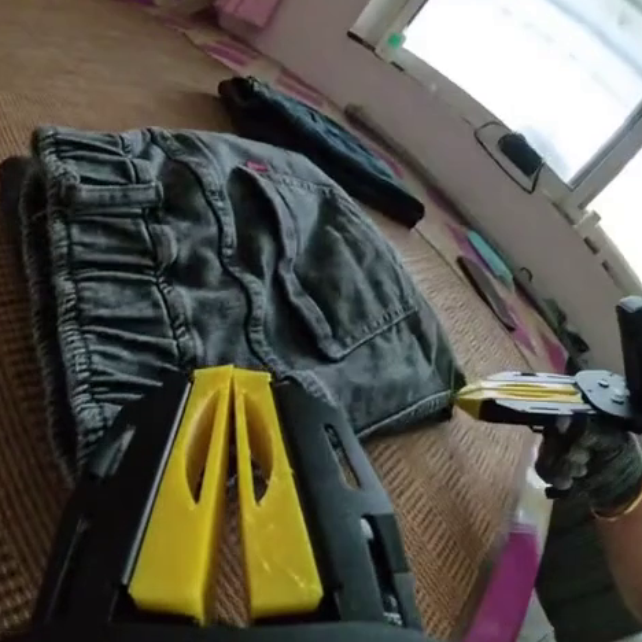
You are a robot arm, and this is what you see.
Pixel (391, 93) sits 55.2 in from the camera.
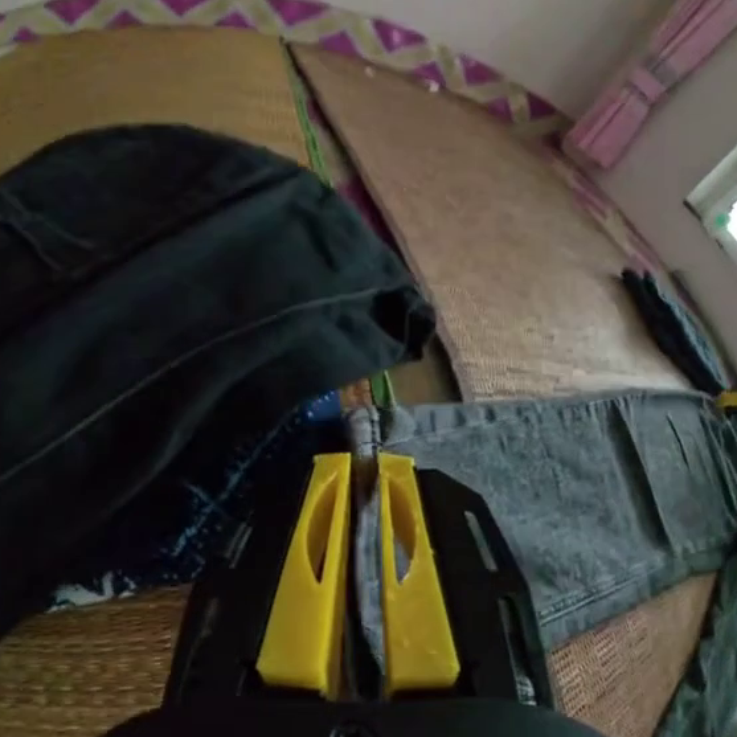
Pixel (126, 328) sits 5.6 in from the camera.
